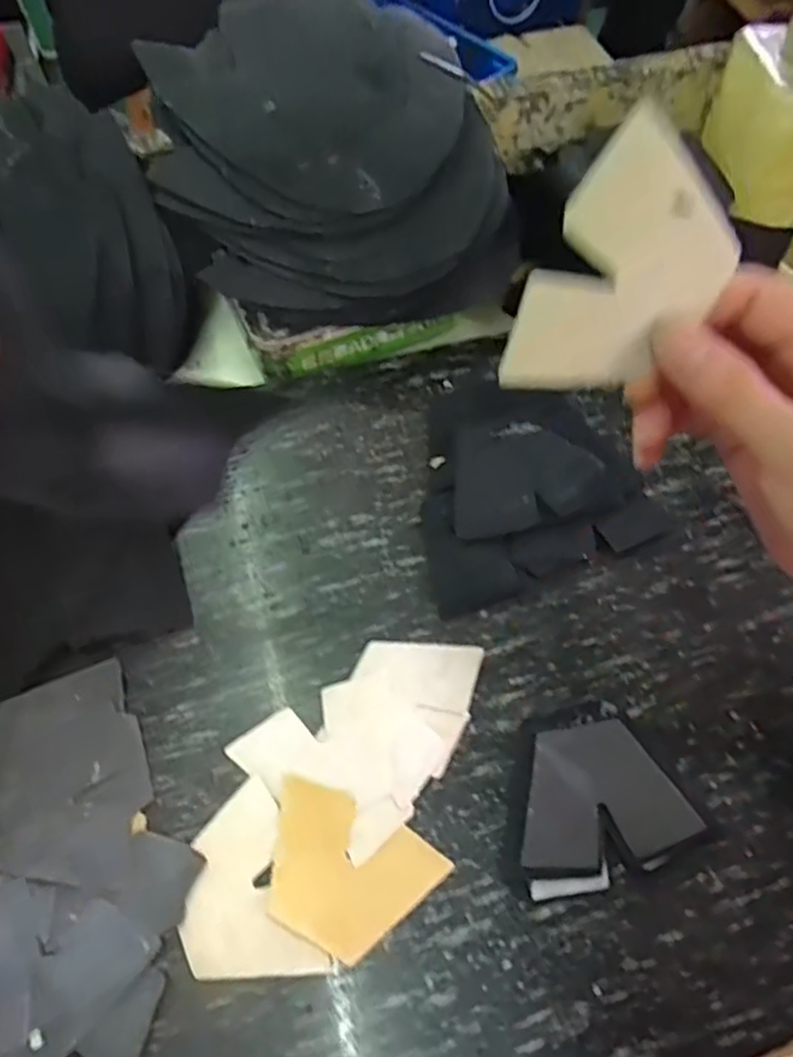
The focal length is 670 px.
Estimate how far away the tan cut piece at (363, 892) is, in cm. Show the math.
Edge pixels: (284, 778), (442, 882)
Actual size: about 8.3 cm
Size in pixels = sqrt((442 - 284)^2 + (882 - 778)^2) = 189 px
Depth = focal length * actual size / size in pixels = 670 * 8.3 / 189 = 29.4 cm
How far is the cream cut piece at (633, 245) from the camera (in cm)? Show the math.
Edge pixels: (676, 127), (503, 387)
Actual size: about 9.8 cm
Size in pixels = sqrt((676 - 503)^2 + (387 - 127)^2) = 312 px
Depth = focal length * actual size / size in pixels = 670 * 9.8 / 312 = 21.0 cm
